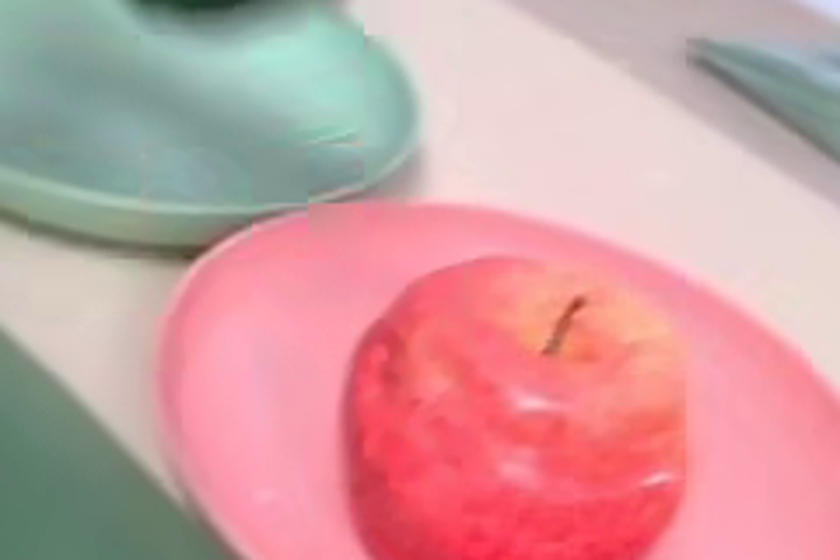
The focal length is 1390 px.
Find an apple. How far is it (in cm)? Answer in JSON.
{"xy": [512, 390], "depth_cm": 28.2}
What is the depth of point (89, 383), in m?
0.35
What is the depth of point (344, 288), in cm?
39.5
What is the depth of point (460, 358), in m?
0.28
